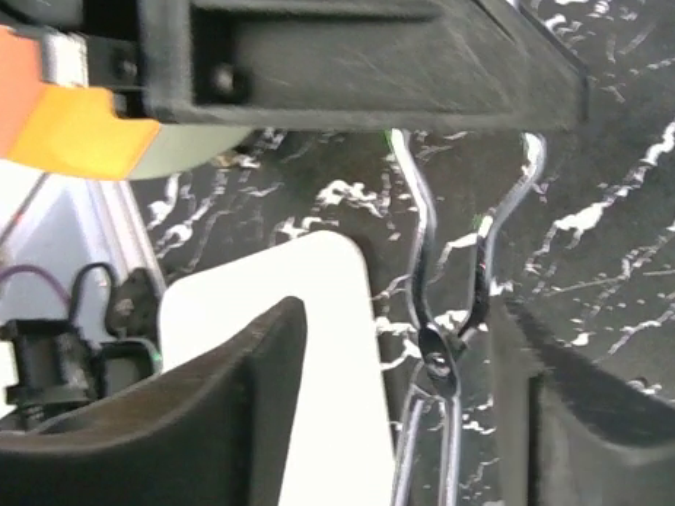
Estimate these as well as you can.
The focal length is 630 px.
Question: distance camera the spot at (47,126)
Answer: about 427mm

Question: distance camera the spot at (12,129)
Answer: about 420mm

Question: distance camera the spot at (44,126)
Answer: about 426mm

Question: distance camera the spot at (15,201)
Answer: about 816mm

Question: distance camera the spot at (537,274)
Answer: about 363mm

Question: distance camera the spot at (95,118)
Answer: about 436mm

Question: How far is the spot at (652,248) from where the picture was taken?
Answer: about 319mm

